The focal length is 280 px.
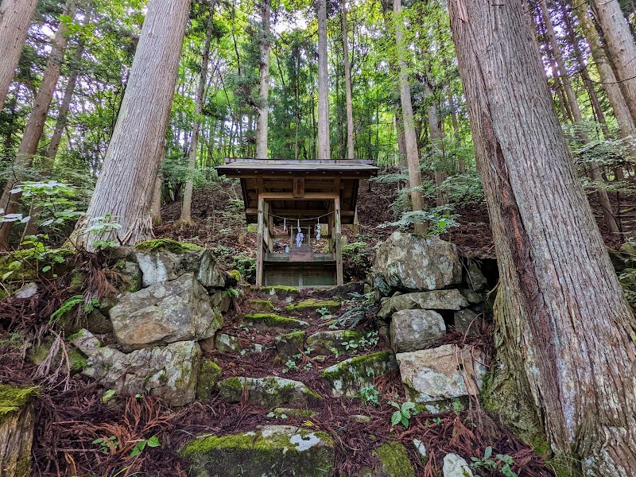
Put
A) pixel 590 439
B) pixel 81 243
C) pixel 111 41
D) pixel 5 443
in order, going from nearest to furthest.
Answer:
pixel 5 443, pixel 590 439, pixel 81 243, pixel 111 41

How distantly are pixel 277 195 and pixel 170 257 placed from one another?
4.36m

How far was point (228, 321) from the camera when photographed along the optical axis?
140 inches

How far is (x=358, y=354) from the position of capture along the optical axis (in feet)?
10.2

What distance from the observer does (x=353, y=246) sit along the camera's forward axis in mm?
7656

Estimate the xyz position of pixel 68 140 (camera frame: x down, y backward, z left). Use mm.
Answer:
(-4094, -11523, 10393)

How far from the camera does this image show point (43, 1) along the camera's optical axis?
7820 millimetres

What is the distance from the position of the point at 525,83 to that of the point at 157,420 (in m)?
3.98

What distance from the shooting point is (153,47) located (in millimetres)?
4020

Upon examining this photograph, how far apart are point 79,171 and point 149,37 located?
18.1 feet

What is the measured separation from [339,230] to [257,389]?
4.45 m

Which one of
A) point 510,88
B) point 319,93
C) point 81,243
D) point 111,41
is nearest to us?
point 510,88

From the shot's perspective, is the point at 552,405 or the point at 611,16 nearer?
the point at 552,405

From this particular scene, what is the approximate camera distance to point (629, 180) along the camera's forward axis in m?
4.23

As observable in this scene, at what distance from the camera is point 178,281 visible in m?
2.84

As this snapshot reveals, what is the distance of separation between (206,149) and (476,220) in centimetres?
1708

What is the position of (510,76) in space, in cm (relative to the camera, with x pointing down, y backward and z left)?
(-139, -237, -165)

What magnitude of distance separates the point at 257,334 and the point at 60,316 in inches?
77.2

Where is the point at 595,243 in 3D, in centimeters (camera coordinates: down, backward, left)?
(4, -203, -203)

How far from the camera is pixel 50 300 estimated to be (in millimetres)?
2373

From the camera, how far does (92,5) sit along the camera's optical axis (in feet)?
27.9

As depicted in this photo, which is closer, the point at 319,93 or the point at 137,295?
the point at 137,295
